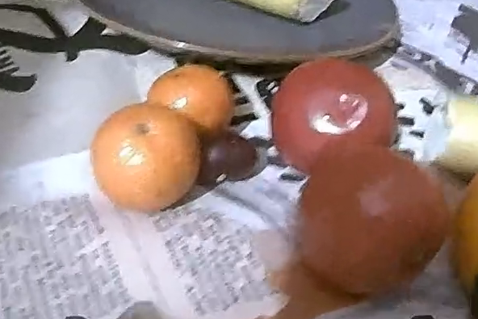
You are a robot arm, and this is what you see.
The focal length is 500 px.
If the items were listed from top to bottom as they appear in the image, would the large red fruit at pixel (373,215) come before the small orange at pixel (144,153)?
No.

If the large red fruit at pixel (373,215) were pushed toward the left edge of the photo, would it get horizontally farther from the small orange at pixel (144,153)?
No.

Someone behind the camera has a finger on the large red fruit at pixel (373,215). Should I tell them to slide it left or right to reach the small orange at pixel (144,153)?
Left.

